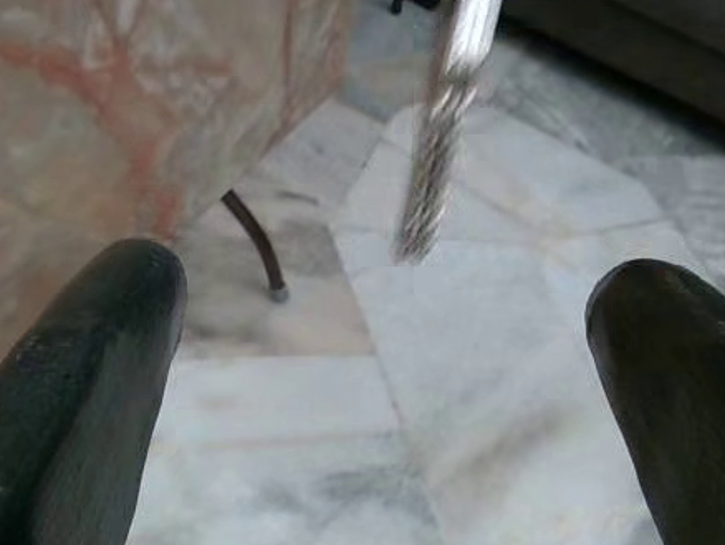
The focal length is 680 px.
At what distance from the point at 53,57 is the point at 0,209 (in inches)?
4.58

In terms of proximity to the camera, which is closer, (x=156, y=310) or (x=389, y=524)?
(x=156, y=310)

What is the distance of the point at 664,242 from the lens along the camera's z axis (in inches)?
47.70

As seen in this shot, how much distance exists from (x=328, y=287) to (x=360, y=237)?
0.112 meters

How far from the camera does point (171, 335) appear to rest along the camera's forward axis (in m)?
0.095

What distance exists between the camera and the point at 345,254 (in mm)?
1054

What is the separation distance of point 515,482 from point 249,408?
14.48 inches

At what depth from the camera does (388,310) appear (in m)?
1.011

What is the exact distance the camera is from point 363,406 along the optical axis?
917 millimetres

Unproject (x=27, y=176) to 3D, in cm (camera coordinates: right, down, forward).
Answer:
(-24.7, -7.0, 48.2)

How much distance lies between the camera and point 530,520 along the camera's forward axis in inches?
34.40

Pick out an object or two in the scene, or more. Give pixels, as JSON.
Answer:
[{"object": "key", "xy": [442, 118]}]

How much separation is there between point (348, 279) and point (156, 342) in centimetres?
94.1

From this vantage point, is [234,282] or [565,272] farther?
[565,272]

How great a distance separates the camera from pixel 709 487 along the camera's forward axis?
0.243 feet

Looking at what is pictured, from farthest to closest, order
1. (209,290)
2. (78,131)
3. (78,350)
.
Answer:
(209,290)
(78,131)
(78,350)

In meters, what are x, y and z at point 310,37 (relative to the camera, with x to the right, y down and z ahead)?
(-0.061, -0.273, 0.774)

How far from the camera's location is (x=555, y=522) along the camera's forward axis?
87.9cm
